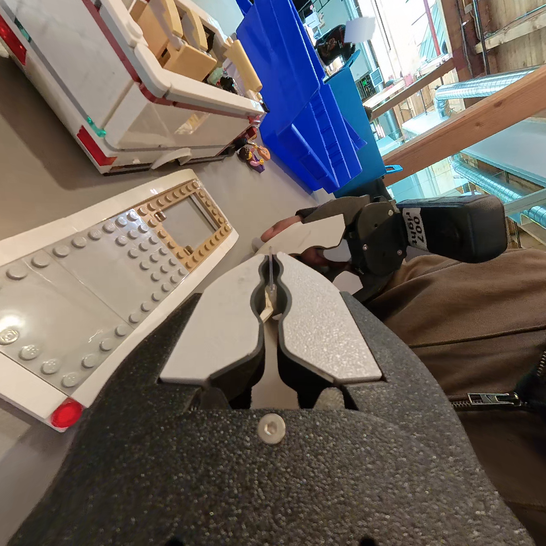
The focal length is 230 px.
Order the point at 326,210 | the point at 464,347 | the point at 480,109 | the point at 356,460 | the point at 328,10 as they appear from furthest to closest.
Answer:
1. the point at 328,10
2. the point at 480,109
3. the point at 464,347
4. the point at 326,210
5. the point at 356,460

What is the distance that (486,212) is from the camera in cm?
14.2

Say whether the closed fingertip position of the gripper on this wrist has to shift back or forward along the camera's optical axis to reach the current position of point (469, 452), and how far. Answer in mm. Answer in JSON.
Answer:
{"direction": "back", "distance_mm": 94}

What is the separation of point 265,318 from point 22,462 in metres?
0.148

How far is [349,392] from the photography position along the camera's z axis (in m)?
0.061

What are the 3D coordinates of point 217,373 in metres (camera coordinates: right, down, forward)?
(-0.016, 0.028, 0.065)

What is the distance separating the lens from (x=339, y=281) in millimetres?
214

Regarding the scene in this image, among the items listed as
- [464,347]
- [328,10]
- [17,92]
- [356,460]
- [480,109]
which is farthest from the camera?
[328,10]

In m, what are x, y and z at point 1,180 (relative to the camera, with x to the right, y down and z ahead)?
(-0.111, -0.038, 0.093)

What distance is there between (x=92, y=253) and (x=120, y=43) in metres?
0.084

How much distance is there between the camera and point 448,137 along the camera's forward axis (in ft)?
4.585

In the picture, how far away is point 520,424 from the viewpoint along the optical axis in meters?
0.195

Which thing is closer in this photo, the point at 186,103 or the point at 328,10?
the point at 186,103

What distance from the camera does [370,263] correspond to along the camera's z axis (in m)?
0.218

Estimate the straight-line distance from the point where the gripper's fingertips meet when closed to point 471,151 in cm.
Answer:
525.5

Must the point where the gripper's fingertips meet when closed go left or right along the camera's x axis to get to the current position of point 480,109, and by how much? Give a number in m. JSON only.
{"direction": "right", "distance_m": 1.190}

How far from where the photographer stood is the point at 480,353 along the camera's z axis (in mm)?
230

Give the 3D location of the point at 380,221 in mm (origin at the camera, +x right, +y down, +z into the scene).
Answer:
(102, -48, 216)

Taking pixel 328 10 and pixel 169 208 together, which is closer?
pixel 169 208

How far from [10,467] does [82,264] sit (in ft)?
0.234

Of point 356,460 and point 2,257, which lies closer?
point 356,460

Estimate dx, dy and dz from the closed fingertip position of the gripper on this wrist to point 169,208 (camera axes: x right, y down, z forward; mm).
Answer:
(-71, -35, 14)

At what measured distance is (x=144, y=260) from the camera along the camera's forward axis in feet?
0.404

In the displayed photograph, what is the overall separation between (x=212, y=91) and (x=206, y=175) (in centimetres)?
9.2

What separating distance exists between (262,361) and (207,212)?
0.144m

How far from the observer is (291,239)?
19.3 cm

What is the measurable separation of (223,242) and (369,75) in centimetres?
649.1
